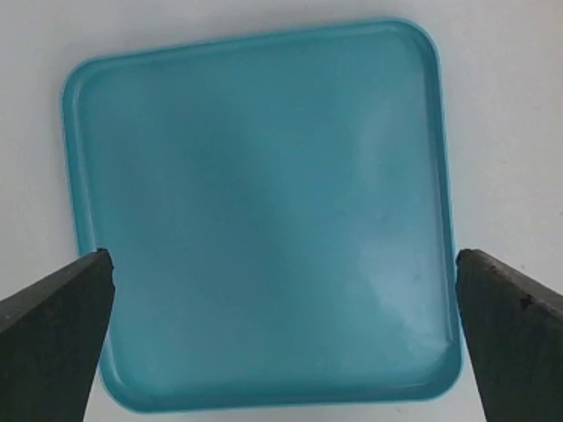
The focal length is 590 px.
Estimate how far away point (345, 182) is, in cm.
29.0
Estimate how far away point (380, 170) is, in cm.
28.7
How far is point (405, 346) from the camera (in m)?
0.298
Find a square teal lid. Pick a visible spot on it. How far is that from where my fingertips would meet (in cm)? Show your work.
Where the fingertips would meet: pixel (281, 259), depth ≈ 14.9 cm
Square teal lid: pixel (258, 179), depth ≈ 29.4 cm
Forward = object depth - fingertip depth = 29.4 - 14.9 = 14.5 cm
Right of the fingertips ≈ -1.3 cm
Down from the fingertips ≈ -2.2 cm
Total distance = sqrt(forward^2 + right^2 + down^2) = sqrt(14.5^2 + (-1.3)^2 + (-2.2)^2) = 14.7 cm
